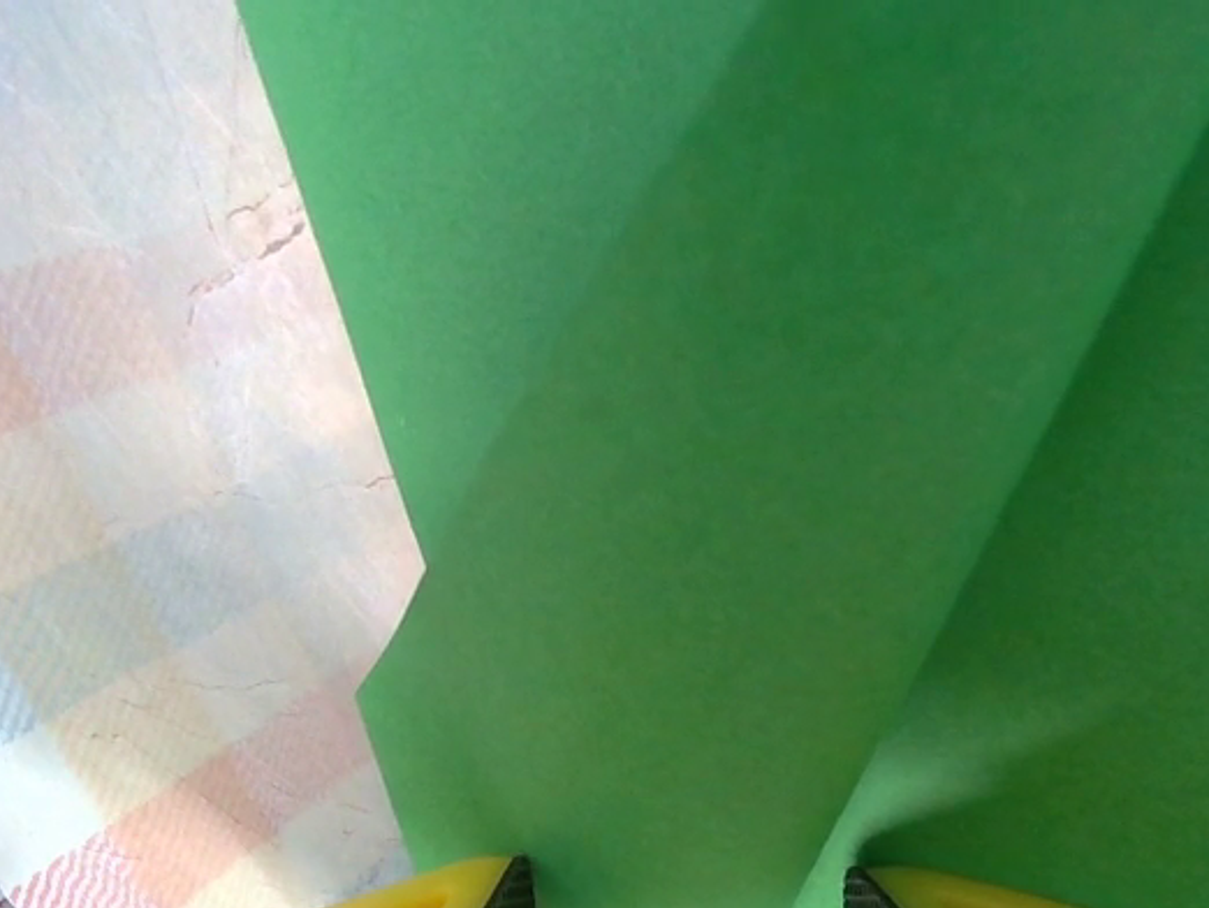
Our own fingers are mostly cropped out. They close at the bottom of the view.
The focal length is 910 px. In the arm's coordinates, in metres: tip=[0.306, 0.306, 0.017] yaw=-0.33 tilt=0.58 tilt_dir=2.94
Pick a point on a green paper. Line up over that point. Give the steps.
Green paper: pixel (723, 357)
Where the gripper would land: (698, 902)
Error right in the picture: about 0.002 m
Error up in the picture: about 0.058 m
Picture right, in the arm's axes = (cos(yaw), sin(yaw)) = (cos(-0.33), sin(-0.33)) = (0.946, -0.324)
Picture up, in the arm's axes = (-sin(yaw), cos(yaw)) = (0.324, 0.946)
Move = error right * picture right + error up * picture up = 0.002 * (0.946, -0.324) + 0.058 * (0.324, 0.946) = (0.021, 0.054) m
New position = tip + move = (0.306, 0.306) + (0.021, 0.054) = (0.327, 0.360) m
Distance to move = sqrt(0.021^2 + 0.054^2) = 0.058 m
Already lined up (within 0.02 m)? 0.058 >= 0.02, so no
